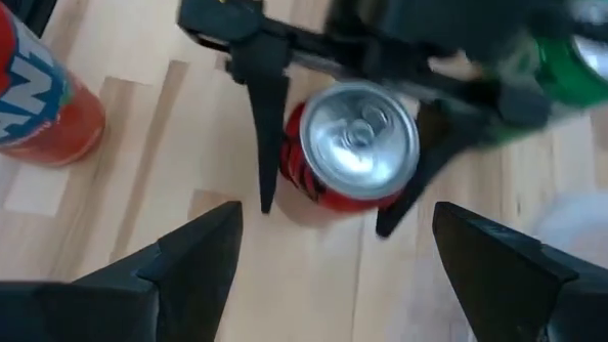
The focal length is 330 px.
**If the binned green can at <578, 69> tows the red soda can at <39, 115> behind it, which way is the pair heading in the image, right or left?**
right

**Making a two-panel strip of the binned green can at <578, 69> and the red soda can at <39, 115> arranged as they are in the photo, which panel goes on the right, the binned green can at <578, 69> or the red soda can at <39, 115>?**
the binned green can

